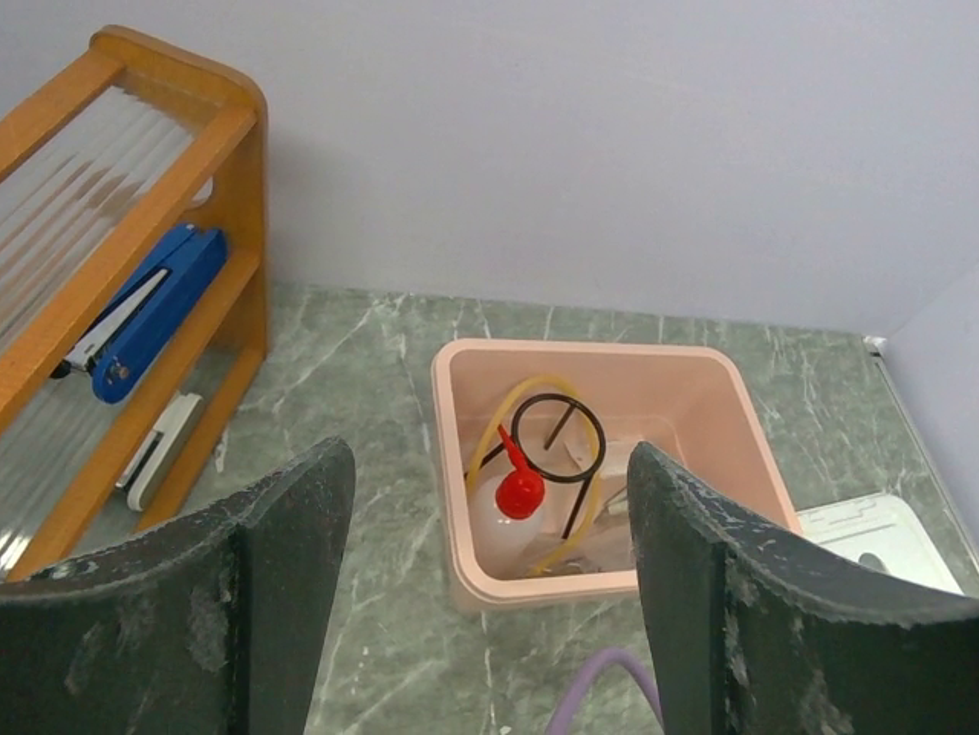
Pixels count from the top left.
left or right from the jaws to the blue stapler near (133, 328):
left
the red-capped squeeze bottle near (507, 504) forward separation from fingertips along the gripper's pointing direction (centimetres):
15.7
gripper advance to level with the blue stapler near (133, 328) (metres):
0.206
